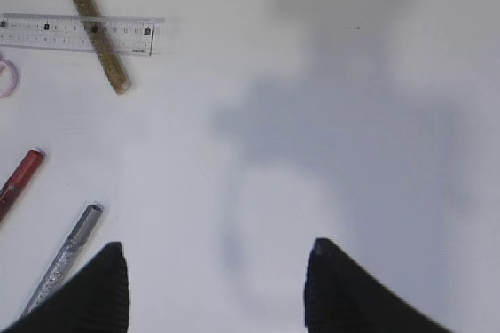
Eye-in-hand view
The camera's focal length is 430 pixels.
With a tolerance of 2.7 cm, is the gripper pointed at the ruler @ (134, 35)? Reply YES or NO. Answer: NO
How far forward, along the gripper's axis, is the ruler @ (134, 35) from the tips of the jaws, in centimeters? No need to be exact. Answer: 27 cm
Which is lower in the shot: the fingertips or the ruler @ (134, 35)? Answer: the fingertips
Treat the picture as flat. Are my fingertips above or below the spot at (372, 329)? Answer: above
